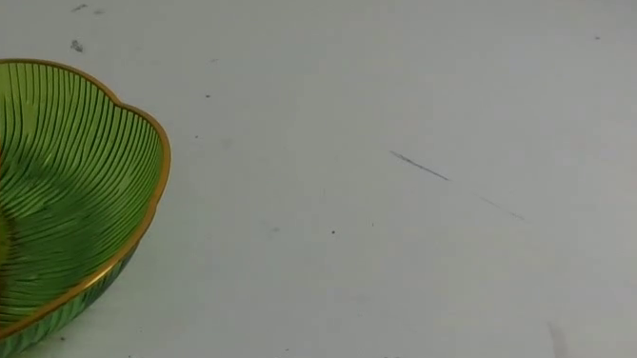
**Question:** Is the camera closer to the surface at (x=212, y=116) than to the green plate at (x=106, y=148)? Return a boolean.
**Answer:** False

**Question:** The surface at (x=184, y=119) — depth? Roughly is fine.
**Answer:** 0.49m

**Question:** Say the depth of the surface at (x=338, y=232). Roughly is fine.
**Answer:** 0.41m

**Question:** camera to the surface at (x=221, y=140) distance pls
Roughly is fine.
**Answer:** 0.48m

